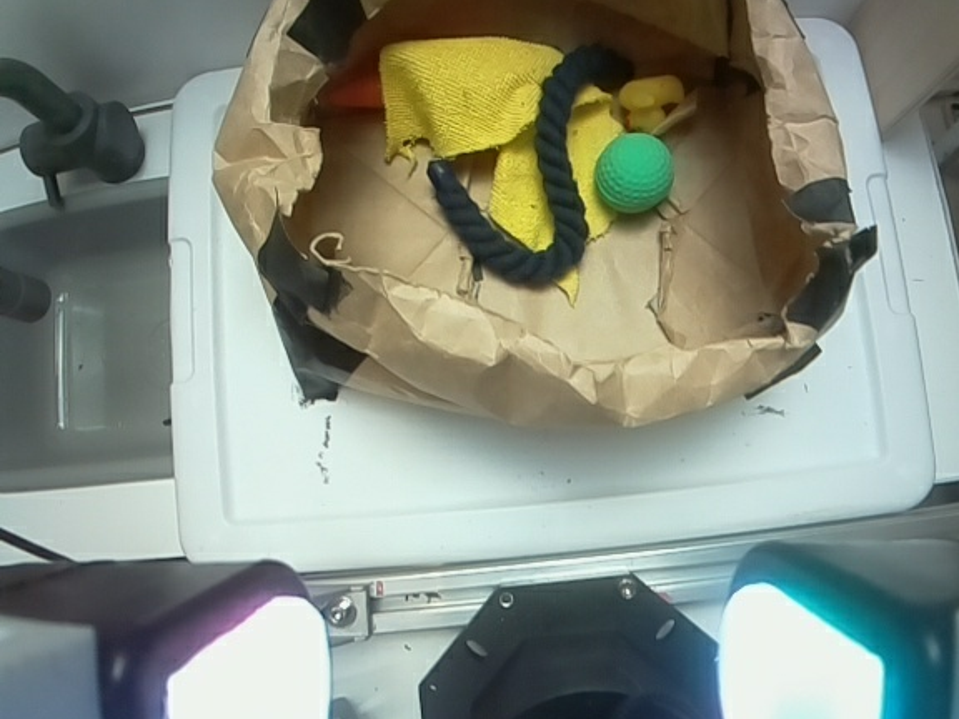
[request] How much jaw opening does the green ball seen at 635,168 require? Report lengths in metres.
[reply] About 0.039 m, judging by the image.
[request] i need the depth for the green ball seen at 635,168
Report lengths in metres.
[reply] I'd estimate 0.278 m.
